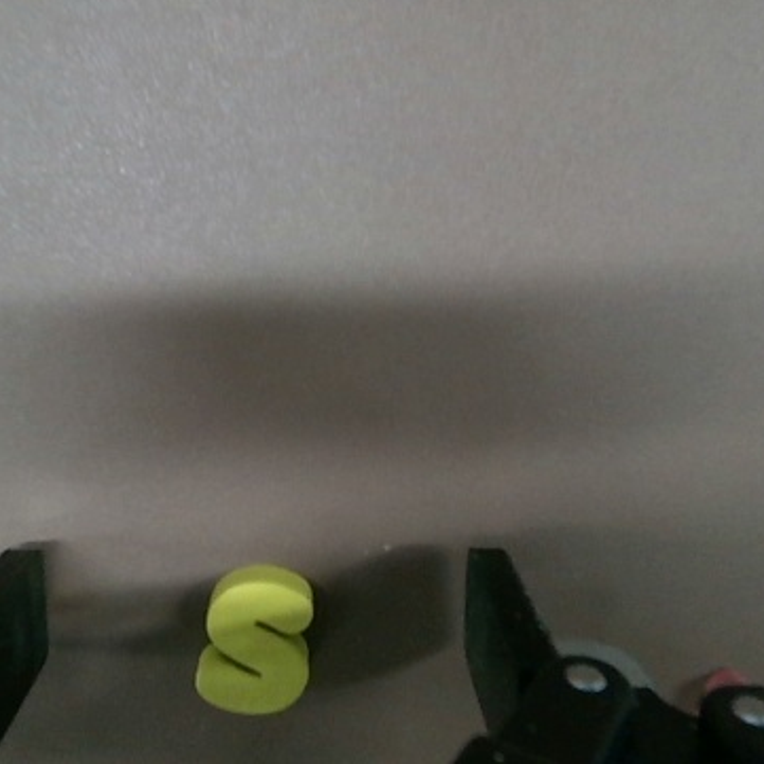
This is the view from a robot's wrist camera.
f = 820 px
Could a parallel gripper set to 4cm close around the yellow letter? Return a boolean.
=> true
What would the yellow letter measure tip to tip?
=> Around 2.7cm long.
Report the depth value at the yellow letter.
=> The camera is 15.2cm from the yellow letter.
